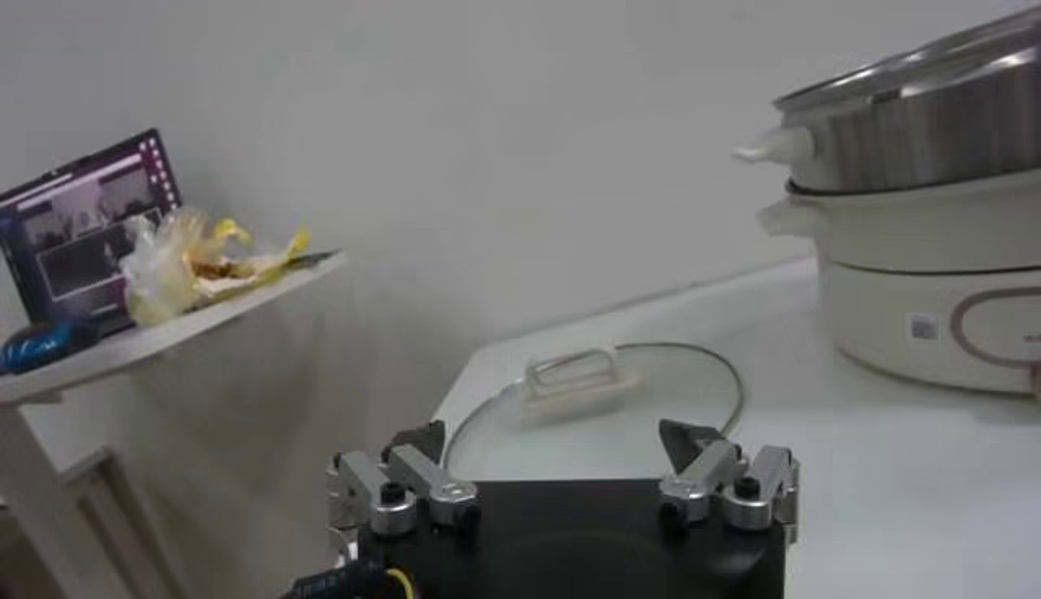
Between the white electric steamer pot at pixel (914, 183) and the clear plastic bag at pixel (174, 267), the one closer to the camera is the white electric steamer pot.
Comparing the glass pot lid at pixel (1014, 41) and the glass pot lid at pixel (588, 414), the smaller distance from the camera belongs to the glass pot lid at pixel (1014, 41).
